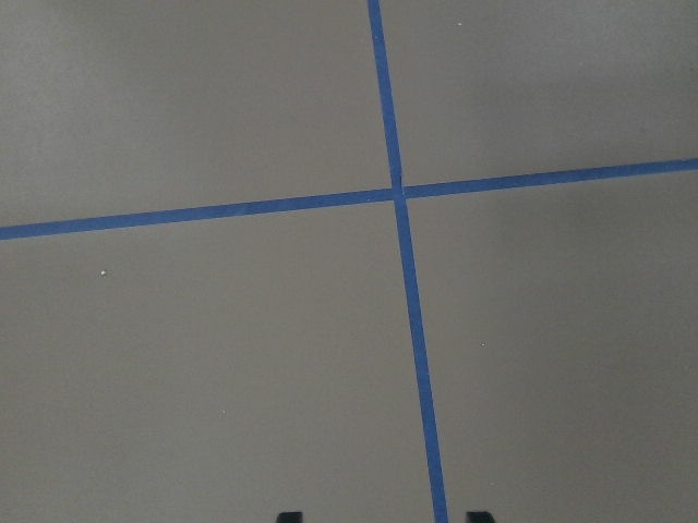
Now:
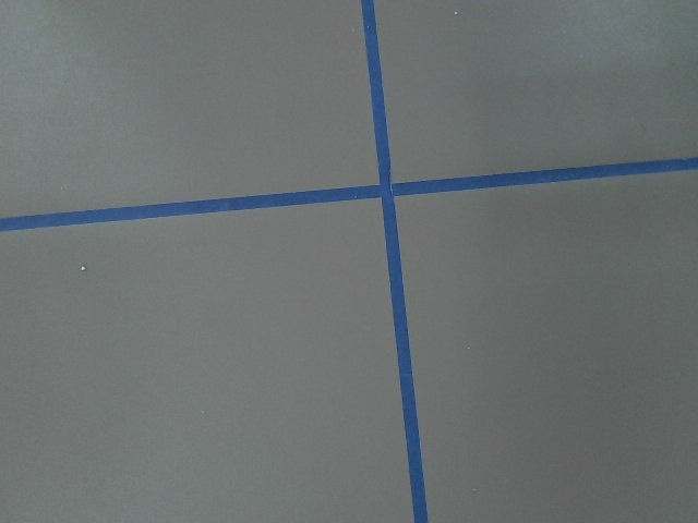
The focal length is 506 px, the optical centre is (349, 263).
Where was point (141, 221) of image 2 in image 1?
[159, 227]
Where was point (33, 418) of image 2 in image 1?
[52, 424]
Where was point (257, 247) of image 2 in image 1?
[274, 250]
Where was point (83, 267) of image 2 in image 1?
[103, 272]
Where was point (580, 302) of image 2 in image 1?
[589, 298]
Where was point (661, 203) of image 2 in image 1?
[662, 202]
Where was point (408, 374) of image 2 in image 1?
[424, 372]
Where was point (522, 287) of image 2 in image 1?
[533, 284]
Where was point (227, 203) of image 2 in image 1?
[244, 207]
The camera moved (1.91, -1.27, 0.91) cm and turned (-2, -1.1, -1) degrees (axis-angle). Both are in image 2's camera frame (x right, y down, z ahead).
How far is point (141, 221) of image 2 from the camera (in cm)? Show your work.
Same point in image 1: (159, 227)
Lens distortion: small
With the camera's turn undone = (159, 227) rotated by (2, 1.1, 1) degrees = (170, 206)
Parallax in x = 170 − 141 = 29 px
Pixels from centre = 170 − 349 = -179 px
Depth = (focal length × move right − pixels from centre × move ahead) / parallax = (506 × 1.91 − (-179) × 0.91) / 29 = (966.46 − (-162.89)) / 29 = 1129.35 / 29 = 38.9 cm
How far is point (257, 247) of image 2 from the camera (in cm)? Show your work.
Same point in image 1: (274, 250)
Lens distortion: small
With the camera's turn undone = (274, 250) rotated by (2, 1.1, 1) degrees = (284, 231)
Parallax in x = 284 − 257 = 27 px
Pixels from centre = 284 − 349 = -65 px
Depth = (focal length × move right − pixels from centre × move ahead) / parallax = (506 × 1.91 − (-65) × 0.91) / 27 = (966.46 − (-59.15)) / 27 = 1025.61 / 27 = 38.0 cm
